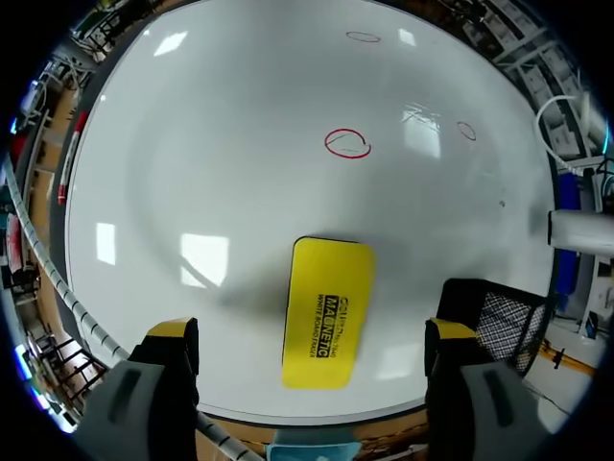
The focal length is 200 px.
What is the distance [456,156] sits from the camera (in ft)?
0.498

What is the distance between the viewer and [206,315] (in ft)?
0.440

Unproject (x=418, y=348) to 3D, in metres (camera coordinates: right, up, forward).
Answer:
(0.103, -0.108, 0.152)

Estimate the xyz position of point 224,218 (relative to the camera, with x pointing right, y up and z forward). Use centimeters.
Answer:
(-6.3, 1.2, 13.5)

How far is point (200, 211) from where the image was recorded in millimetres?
133

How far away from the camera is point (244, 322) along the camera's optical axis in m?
0.137

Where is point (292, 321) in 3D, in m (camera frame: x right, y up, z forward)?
(-0.012, -0.052, 0.114)

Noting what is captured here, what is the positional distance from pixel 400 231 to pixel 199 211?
0.504 ft

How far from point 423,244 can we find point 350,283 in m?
0.079

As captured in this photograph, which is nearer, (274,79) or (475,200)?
(274,79)

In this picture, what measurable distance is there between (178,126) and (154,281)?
0.134m

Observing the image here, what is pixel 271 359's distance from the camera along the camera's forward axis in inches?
5.50

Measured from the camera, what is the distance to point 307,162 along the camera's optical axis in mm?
139

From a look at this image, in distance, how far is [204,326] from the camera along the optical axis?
13.4 cm

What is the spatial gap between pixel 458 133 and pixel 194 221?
0.859 ft

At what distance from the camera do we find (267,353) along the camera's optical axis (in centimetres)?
13.9

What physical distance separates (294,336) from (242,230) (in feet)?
0.261

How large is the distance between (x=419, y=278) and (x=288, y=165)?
137 mm

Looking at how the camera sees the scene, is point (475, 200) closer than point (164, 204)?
No

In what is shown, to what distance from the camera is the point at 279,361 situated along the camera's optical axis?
0.460 ft
